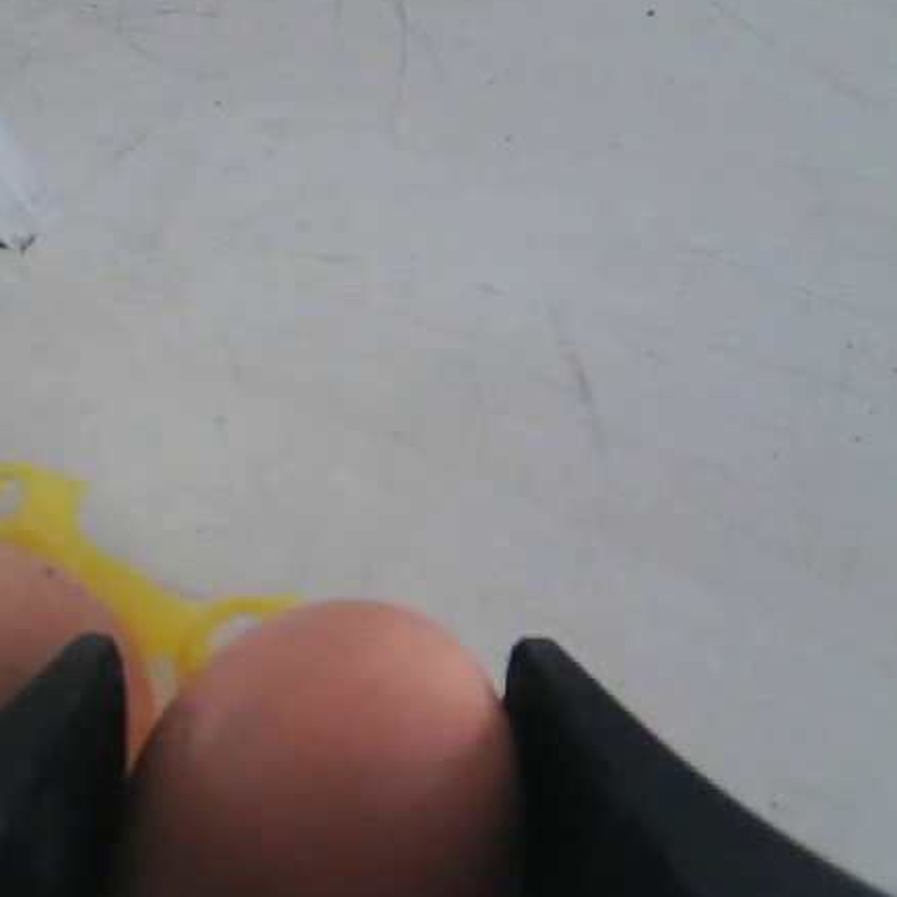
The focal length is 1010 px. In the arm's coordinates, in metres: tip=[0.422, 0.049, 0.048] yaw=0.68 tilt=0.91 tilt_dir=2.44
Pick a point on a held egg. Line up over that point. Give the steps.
Held egg: at (318, 790)
Where the gripper would land: (319, 709)
Error right in the picture ≈ 0.005 m
Error up in the picture ≈ -0.014 m
Picture right, in the arm's axes = (cos(yaw), sin(yaw)) = (cos(0.68), sin(0.68)) = (0.778, 0.629)
Picture up, in the arm's axes = (-sin(yaw), cos(yaw)) = (-0.629, 0.778)
Move = error right × picture right + error up × picture up = 0.005 × (0.778, 0.629) + (-0.014) × (-0.629, 0.778) = (0.013, -0.008) m
New position = tip + move = (0.422, 0.049) + (0.013, -0.008) = (0.435, 0.041) m
Distance to move = √(0.013² + (-0.008)²) = 0.015 m
Lined up before the move (within 0.02 m)? 0.015 < 0.02, so yes
